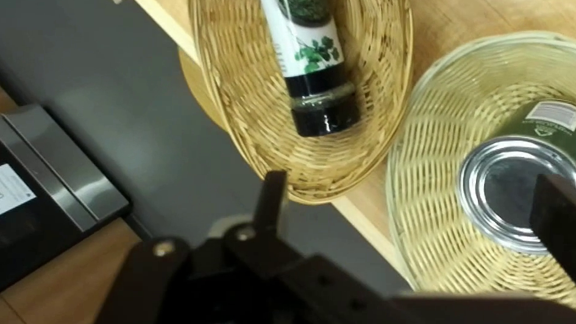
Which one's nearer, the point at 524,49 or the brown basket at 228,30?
point at 524,49
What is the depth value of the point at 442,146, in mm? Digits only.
297
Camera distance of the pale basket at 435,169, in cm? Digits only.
30.3
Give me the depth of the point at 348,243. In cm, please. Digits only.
180.9
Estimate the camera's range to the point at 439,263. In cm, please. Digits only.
32.2
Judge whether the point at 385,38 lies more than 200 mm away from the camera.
Yes
